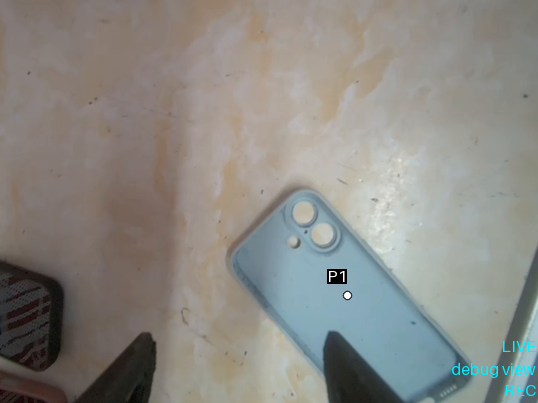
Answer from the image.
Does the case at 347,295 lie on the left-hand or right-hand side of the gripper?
Right
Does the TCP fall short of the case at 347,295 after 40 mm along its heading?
Yep
